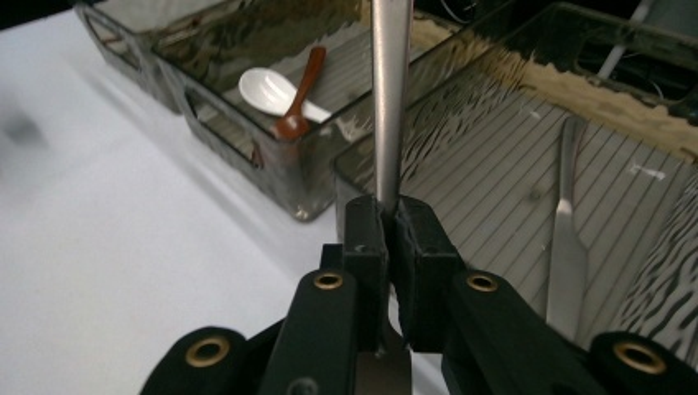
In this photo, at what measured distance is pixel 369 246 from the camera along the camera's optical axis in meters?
0.077

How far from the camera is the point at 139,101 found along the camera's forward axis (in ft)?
1.115

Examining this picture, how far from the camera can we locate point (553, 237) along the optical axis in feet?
0.761

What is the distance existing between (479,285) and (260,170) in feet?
0.623

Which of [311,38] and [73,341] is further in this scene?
[311,38]

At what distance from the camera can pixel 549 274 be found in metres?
0.217

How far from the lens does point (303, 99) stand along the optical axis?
12.01 inches

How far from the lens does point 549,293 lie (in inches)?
8.19

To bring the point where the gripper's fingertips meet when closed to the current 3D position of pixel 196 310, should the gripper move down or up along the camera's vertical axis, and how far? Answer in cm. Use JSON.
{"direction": "down", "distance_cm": 5.7}

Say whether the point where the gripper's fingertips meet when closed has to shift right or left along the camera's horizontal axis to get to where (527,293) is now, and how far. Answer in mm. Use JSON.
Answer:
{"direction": "right", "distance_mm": 98}

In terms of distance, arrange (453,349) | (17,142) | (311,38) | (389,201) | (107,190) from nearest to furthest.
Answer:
1. (453,349)
2. (389,201)
3. (107,190)
4. (17,142)
5. (311,38)

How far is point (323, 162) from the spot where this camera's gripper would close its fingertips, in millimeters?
110

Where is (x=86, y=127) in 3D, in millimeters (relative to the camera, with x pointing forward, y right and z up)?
(317, -234, 64)

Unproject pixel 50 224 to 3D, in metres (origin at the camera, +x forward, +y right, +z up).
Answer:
(0.251, -0.211, -0.018)

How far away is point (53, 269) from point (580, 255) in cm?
33.6

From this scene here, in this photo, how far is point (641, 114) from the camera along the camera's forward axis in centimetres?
28.6

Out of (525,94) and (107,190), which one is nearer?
(107,190)

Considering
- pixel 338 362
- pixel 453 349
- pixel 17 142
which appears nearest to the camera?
pixel 338 362

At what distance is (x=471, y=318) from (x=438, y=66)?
23.7cm

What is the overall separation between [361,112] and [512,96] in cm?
19.1

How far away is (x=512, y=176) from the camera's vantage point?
0.874ft

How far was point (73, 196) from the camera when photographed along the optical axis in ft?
0.874

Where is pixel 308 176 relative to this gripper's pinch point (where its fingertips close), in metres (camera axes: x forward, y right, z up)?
(0.102, -0.032, 0.021)

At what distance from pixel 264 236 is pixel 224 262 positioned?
0.030 metres

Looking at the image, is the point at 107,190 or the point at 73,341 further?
the point at 107,190

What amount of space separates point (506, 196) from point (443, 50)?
0.373ft

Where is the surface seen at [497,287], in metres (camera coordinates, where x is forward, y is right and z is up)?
(0.069, 0.029, -0.017)
